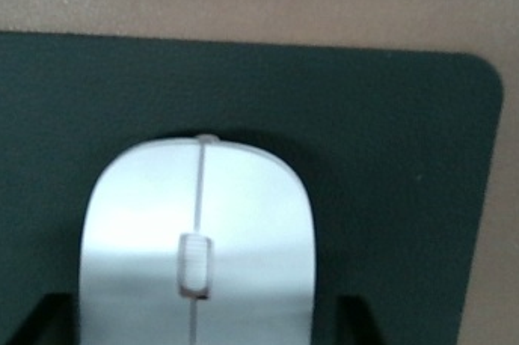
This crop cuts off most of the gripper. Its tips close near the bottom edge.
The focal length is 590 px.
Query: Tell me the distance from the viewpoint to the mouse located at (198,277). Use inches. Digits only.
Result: 5.5
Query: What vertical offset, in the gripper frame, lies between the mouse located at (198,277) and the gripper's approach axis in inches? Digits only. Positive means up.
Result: 1.0
